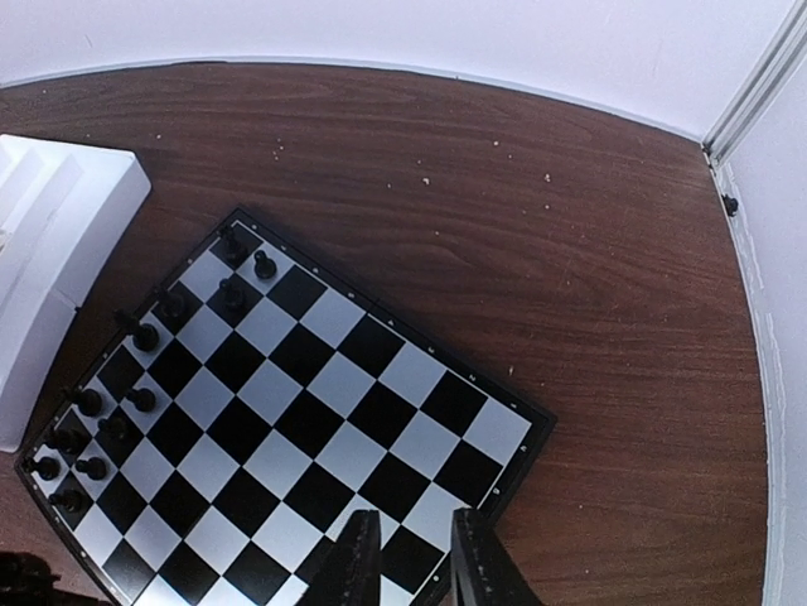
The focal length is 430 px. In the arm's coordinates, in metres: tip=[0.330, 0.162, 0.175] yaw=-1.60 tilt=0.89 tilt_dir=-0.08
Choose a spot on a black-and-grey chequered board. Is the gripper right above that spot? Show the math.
Black-and-grey chequered board: at (307, 410)
Where the gripper would land: (403, 515)
Error right in the picture ≈ -0.059 m
Error up in the picture ≈ 0.062 m
Picture right, in the arm's axes = (cos(yaw), sin(yaw)) = (cos(-1.60), sin(-1.60)) = (-0.029, -1.000)
Picture up, in the arm's axes = (-sin(yaw), cos(yaw)) = (1.000, -0.029)
Move = error right × picture right + error up × picture up = -0.059 × (-0.029, -1.000) + 0.062 × (1.000, -0.029) = (0.064, 0.057) m
Target = tip + move = (0.330, 0.162) + (0.064, 0.057) = (0.394, 0.219) m
Length of the move = √(0.064² + 0.057²) = 0.086 m
Lined up (within 0.02 m)? 0.086 ≥ 0.02, so no
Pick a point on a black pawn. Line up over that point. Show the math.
Black pawn: at (144, 333)
Where the gripper would land: (403, 515)
Error right in the picture ≈ -0.175 m
Error up in the picture ≈ 0.103 m
Picture right, in the arm's axes = (cos(yaw), sin(yaw)) = (cos(-1.60), sin(-1.60)) = (-0.029, -1.000)
Picture up, in the arm's axes = (-sin(yaw), cos(yaw)) = (1.000, -0.029)
Move = error right × picture right + error up × picture up = -0.175 × (-0.029, -1.000) + 0.103 × (1.000, -0.029) = (0.108, 0.172) m
Target = tip + move = (0.330, 0.162) + (0.108, 0.172) = (0.438, 0.334) m
Length of the move = √(0.108² + 0.172²) = 0.203 m
Lined up already (within 0.02 m)? 0.203 ≥ 0.02, so no
